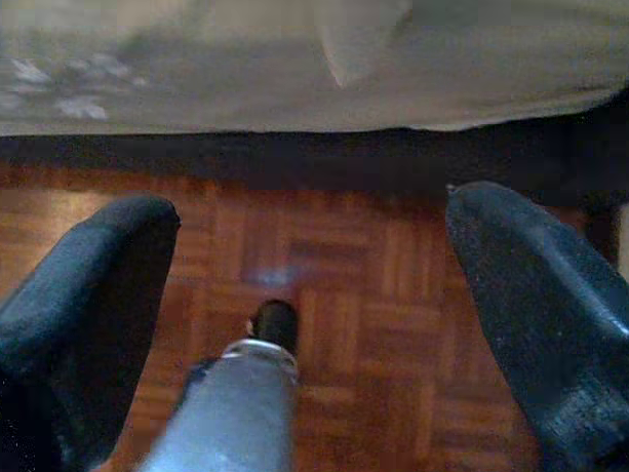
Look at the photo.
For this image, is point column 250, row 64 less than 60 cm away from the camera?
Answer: Yes.
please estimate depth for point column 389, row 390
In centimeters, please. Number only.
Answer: 68.4
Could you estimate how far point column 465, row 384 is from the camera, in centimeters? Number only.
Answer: 67.9
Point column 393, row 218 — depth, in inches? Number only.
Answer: 26.9
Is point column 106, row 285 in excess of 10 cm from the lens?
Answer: No.
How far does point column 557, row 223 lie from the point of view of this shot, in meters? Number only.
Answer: 0.073
